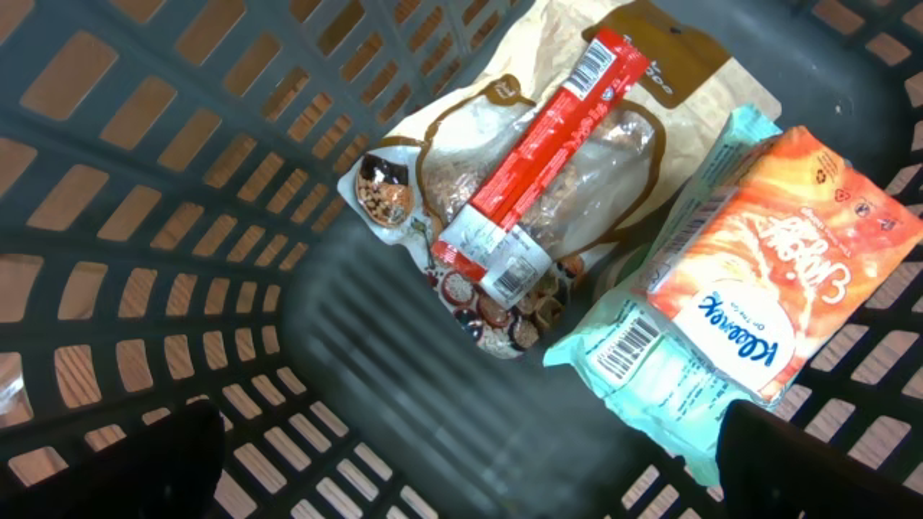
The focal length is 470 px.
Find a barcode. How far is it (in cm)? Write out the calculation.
Location: (597, 59)
Edges: (572, 91), (606, 47)
Size in pixels = sqrt((606 - 572)^2 + (91 - 47)^2) = 56 px
Actual size ≈ 3.1 cm
Depth = focal length * actual size / size in pixels = 470 * 3.1 / 56 = 26.0 cm
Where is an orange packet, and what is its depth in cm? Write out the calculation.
Location: (799, 237)
Edges: (696, 347), (857, 173)
Size in pixels = sqrt((857 - 696)^2 + (347 - 173)^2) = 237 px
Actual size ≈ 7.4 cm
Depth = focal length * actual size / size in pixels = 470 * 7.4 / 237 = 14.7 cm
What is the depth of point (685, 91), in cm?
26.4
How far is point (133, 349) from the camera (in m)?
0.19
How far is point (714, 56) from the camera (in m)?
0.27
